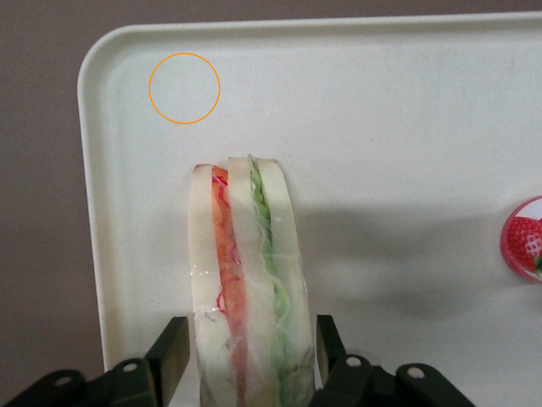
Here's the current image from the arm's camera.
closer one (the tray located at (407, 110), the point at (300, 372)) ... The point at (300, 372).
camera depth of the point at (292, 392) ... 12.5 centimeters.
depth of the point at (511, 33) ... 17.2 centimeters.
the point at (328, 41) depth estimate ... 17.4 centimeters.
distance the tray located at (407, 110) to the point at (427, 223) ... 6.4 centimeters.
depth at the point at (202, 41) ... 17.4 centimeters.
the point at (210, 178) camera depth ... 16.1 centimeters.
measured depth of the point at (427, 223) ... 18.7 centimeters.
